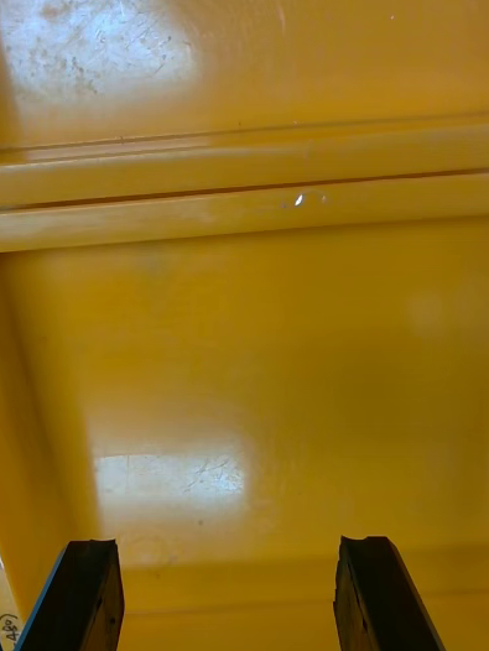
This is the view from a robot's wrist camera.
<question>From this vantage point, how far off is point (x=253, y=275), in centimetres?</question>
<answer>25.3 centimetres</answer>
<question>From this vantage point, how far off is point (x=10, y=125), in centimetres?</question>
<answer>22.4 centimetres</answer>
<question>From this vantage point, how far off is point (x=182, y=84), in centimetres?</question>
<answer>22.1 centimetres</answer>
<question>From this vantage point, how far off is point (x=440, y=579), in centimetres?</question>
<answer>33.3 centimetres</answer>
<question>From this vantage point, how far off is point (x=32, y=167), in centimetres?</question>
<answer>17.2 centimetres</answer>
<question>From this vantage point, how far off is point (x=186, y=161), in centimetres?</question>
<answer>17.4 centimetres</answer>
